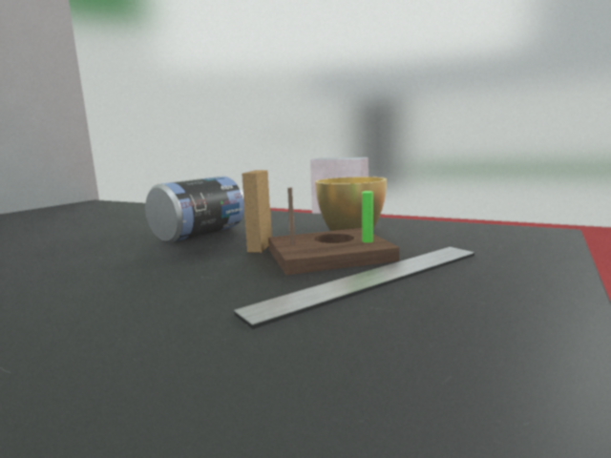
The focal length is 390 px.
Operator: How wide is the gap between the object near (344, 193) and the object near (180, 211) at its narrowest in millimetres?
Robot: 101
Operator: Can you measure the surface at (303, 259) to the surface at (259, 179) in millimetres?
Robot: 113
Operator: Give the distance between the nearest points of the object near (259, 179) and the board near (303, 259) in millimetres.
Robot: 4
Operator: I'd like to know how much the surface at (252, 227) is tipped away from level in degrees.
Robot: 90
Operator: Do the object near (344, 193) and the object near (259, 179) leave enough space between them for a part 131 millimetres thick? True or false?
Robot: false
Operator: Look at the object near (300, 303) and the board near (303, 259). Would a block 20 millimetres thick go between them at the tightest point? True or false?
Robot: false
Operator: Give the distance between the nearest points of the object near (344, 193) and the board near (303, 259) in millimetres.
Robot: 17
